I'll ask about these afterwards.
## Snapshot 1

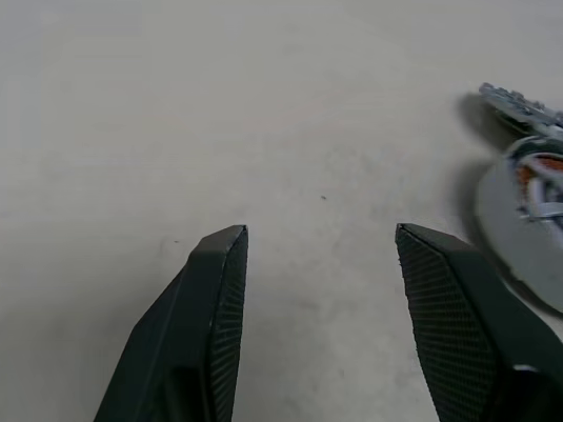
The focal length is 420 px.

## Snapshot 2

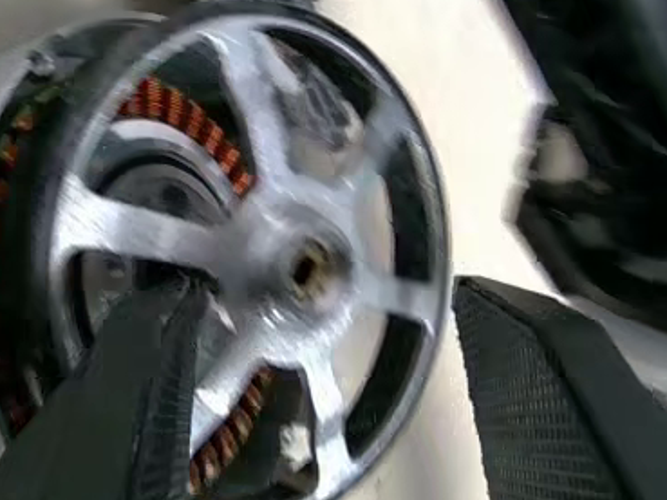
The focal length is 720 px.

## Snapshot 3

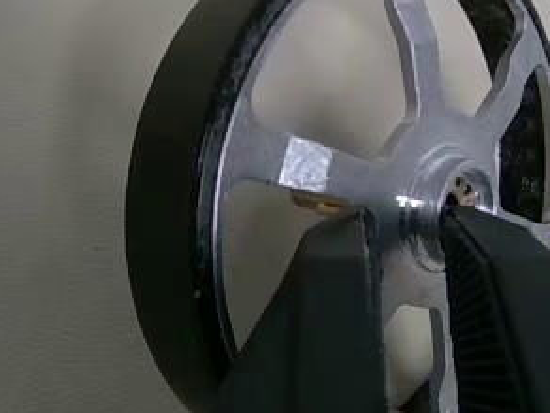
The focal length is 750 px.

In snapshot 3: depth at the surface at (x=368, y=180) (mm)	102
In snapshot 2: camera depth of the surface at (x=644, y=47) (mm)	108
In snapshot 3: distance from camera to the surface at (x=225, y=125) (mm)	83
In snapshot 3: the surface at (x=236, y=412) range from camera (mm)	65
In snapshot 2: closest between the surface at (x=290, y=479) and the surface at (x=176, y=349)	surface at (x=176, y=349)
